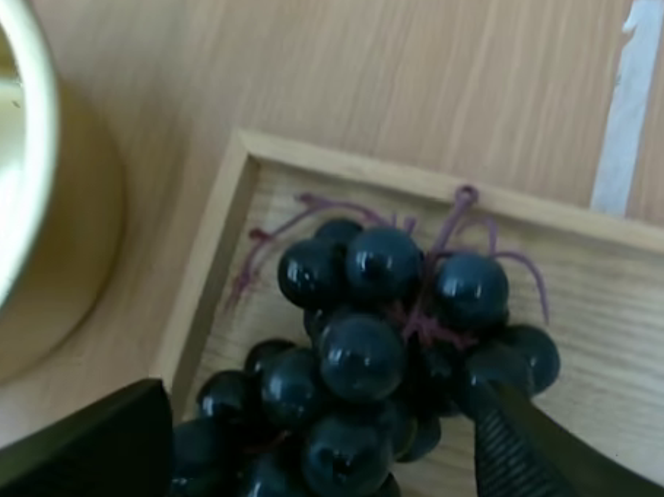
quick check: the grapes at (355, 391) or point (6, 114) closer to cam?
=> The grapes at (355, 391) is the nearer one.
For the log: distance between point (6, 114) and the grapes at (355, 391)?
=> Around 201 mm.
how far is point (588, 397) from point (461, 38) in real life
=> Straight line: 137 mm.
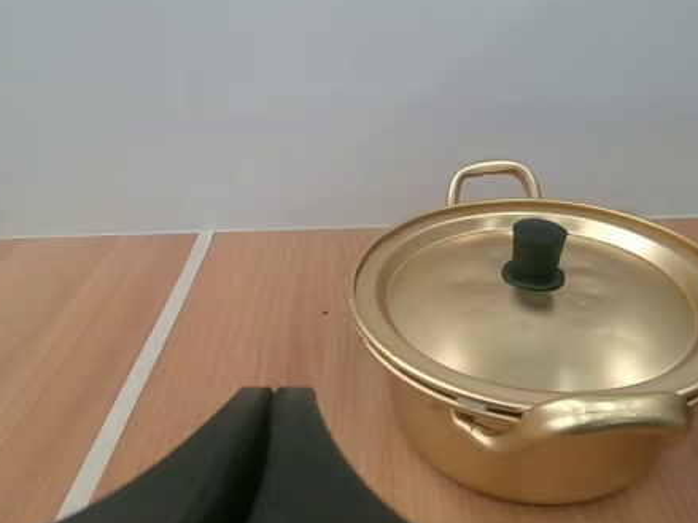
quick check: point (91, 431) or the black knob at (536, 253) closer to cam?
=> The black knob at (536, 253) is the nearer one.
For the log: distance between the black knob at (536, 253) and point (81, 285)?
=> Around 329 mm.
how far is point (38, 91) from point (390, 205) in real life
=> Straight line: 277 mm.
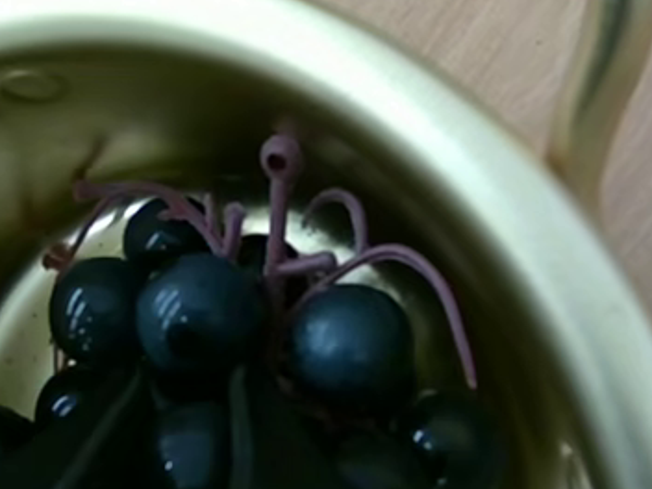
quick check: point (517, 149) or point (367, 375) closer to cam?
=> Point (517, 149) is the nearer one.
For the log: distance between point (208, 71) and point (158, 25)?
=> Around 9 mm.
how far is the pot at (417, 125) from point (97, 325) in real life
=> Straight line: 65 mm.
